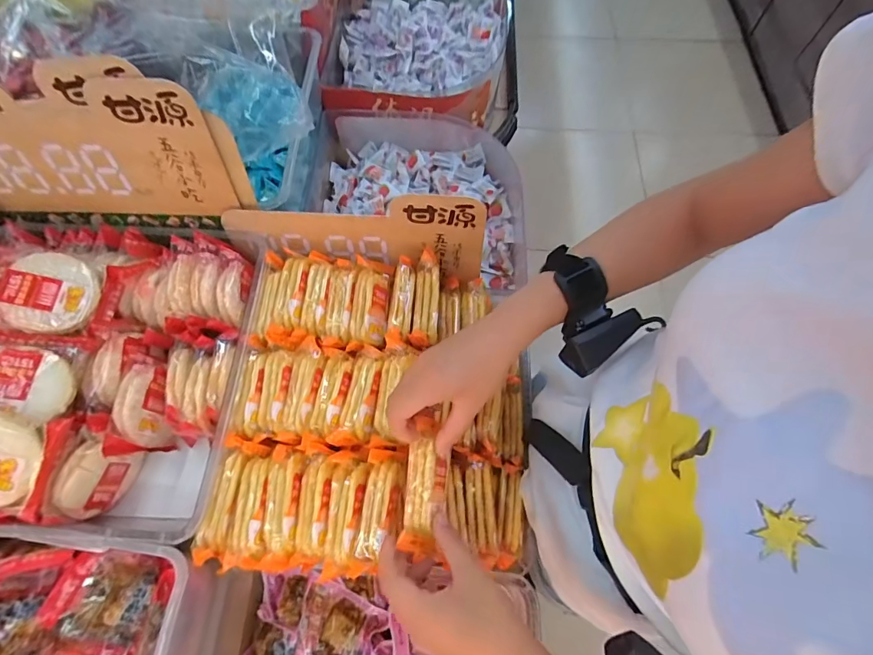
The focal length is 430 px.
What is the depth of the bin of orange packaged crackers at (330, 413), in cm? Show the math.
Opposite edges: (199, 525), (523, 522)
True size ≈ 32.4 cm
Apparent size = √((523 − 199)² + (525 − 522)²) = 324 px
Distance = focal length × true size / apparent size = 430 × 32.4 / 324 = 43.0 cm
